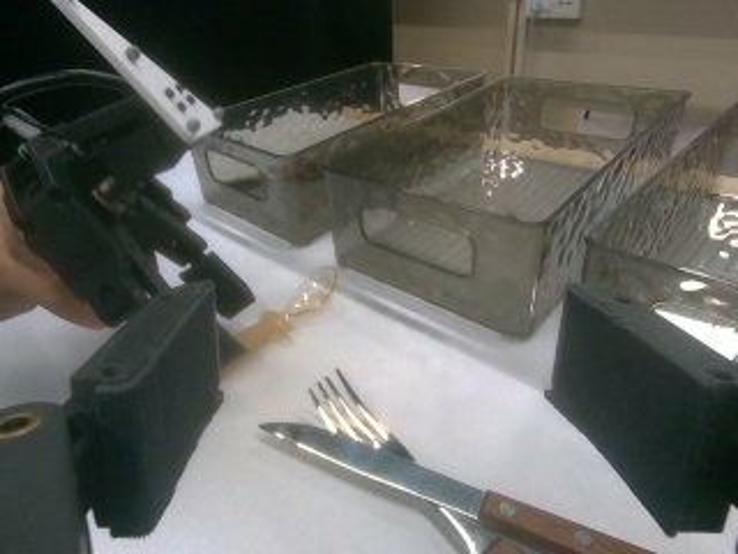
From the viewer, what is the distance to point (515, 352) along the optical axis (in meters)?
0.285

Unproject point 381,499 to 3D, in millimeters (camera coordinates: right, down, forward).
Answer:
(5, 96, 215)

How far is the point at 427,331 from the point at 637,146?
0.184 m

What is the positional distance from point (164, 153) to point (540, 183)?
33.9cm

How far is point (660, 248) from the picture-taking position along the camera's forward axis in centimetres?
34.0

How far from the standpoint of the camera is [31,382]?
11.28 inches

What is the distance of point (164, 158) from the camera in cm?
22.9

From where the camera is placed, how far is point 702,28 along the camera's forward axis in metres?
1.258

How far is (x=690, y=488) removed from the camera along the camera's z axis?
0.243ft

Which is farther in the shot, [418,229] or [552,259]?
[418,229]

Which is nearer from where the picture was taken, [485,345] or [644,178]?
[485,345]

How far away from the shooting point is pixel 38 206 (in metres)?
0.199

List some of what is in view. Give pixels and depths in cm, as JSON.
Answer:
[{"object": "steak knife", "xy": [407, 478], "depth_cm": 21.4}]

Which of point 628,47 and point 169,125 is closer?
point 169,125

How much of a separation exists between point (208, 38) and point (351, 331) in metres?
1.048

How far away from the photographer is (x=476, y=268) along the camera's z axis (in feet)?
0.927

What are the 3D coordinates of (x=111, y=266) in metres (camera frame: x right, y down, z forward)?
(-0.111, -0.004, 0.209)

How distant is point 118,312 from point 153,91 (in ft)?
0.319
